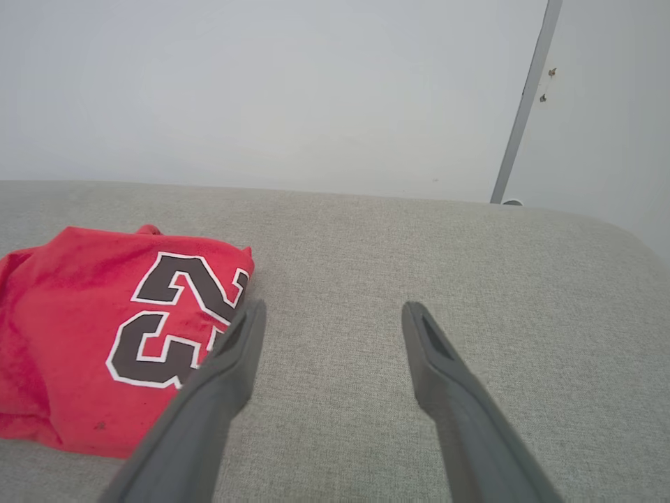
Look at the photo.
I'd like the distance from the camera to pixel (453, 399). Answer: 2.9 inches
how far between pixel (156, 210) and pixel (202, 151) Answer: 10.0 inches
Measure how far pixel (396, 147) and pixel (421, 102) are from each other. Answer: 3.0 inches
Tell me how far it is between pixel (586, 165) and pixel (453, 399). Answer: 27.6 inches
Camera-to-pixel (421, 102) range? Answer: 20.7 inches
